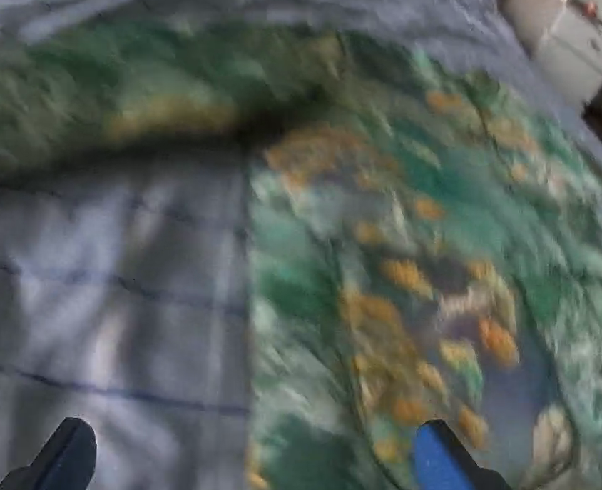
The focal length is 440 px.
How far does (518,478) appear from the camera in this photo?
0.175 metres

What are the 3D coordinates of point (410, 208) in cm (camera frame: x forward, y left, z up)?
(29.2, -7.4, 2.6)

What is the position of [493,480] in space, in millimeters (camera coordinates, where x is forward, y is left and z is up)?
(79, -43, -48)

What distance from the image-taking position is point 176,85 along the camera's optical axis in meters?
0.283

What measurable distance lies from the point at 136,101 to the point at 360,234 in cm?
16.2

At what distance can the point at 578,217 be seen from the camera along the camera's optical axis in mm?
423

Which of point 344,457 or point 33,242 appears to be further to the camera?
point 33,242

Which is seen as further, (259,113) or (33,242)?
(259,113)

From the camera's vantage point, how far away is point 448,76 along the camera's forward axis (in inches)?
20.91

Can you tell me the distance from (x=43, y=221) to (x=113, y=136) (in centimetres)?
6.7

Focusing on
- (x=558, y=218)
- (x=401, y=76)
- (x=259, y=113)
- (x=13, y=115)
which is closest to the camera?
(x=13, y=115)

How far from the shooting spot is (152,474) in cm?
15.2

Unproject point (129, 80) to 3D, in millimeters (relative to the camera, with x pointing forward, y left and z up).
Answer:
(274, 114, 117)

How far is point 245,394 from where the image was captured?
19.1 cm

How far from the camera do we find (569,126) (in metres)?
0.737

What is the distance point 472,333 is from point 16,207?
267 millimetres

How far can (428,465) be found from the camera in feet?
0.319

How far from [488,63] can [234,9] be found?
1.903 feet

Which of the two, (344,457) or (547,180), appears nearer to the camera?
(344,457)

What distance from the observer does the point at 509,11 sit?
1.755m

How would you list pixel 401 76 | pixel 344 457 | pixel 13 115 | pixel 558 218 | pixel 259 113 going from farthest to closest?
1. pixel 401 76
2. pixel 558 218
3. pixel 259 113
4. pixel 13 115
5. pixel 344 457

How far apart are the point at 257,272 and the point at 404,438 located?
0.105m

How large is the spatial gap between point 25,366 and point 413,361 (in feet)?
0.598
